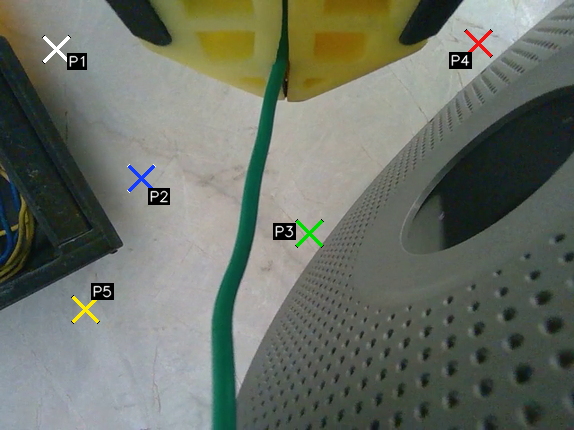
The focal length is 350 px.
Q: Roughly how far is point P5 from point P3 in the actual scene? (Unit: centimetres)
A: Best guess: 16.0 cm.
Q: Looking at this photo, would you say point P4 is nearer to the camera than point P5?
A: Yes
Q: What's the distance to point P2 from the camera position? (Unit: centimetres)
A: Roughly 20.8 cm.
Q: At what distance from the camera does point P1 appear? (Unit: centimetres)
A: Close to 19.7 cm.
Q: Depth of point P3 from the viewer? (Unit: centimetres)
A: Approximately 20.4 cm.
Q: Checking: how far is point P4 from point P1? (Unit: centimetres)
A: Roughly 22.6 cm.
